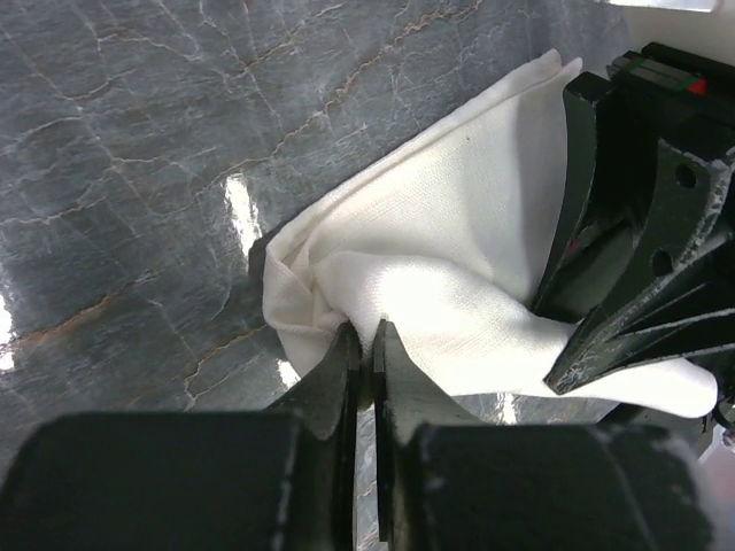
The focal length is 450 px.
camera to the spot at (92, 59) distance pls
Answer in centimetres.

11.1

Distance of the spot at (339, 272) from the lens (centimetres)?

14.9

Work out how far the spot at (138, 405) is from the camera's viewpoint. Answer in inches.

5.2

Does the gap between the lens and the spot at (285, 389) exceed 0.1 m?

Yes.

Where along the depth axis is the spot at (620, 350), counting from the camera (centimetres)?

18.3

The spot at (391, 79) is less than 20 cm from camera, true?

Yes.

